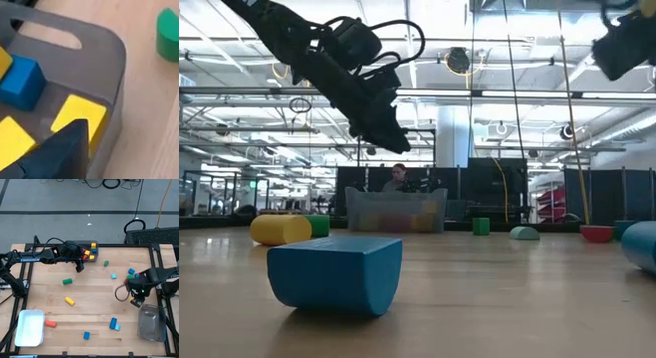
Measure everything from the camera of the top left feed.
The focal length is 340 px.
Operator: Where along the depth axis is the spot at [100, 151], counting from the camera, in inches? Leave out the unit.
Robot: 8.5
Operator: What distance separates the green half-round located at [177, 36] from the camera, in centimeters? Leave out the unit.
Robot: 26.1
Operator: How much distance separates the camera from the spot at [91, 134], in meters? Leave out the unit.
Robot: 0.227
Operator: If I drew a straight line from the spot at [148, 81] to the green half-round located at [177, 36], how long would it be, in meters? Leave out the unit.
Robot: 0.044
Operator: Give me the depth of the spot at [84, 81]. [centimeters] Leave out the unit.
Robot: 27.1
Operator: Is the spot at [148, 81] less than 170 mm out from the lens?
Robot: no
